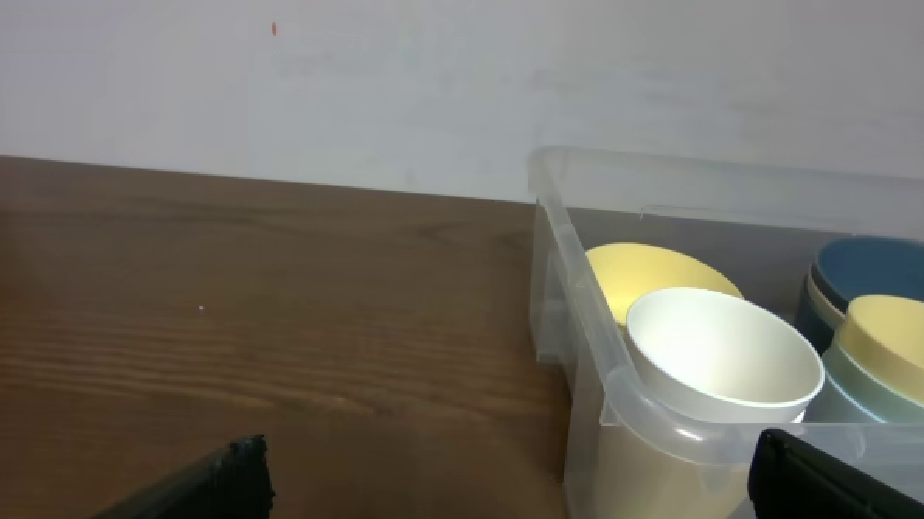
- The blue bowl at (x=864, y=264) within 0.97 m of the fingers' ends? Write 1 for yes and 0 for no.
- 1
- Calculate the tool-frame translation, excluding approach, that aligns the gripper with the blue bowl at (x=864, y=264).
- 0.287 m to the right and 0.090 m down
